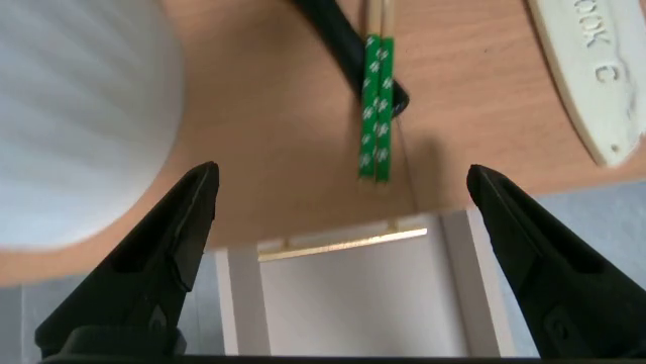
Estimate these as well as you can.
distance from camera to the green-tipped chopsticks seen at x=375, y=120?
17.0 centimetres.

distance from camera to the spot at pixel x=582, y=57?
16.8 centimetres.

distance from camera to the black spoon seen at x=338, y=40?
17.7 centimetres.

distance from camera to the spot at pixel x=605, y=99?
16.3 centimetres.

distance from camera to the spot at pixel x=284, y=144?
18.8 centimetres.

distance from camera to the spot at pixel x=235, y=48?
19.9 centimetres.

